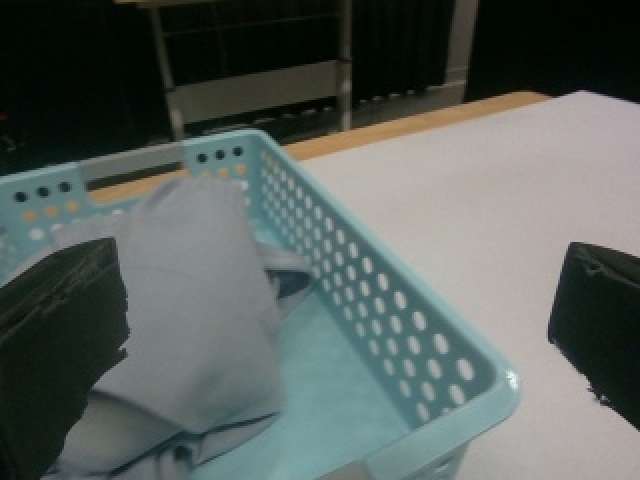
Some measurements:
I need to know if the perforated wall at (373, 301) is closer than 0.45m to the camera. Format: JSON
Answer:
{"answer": true}
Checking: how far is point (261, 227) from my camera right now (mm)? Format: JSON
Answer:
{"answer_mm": 381}
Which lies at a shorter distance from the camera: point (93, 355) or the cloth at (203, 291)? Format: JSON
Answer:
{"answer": "point (93, 355)"}
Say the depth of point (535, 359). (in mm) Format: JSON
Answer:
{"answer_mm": 267}
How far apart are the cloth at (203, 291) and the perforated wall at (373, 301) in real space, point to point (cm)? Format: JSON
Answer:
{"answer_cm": 9.4}
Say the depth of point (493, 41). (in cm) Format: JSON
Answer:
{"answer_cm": 148.2}
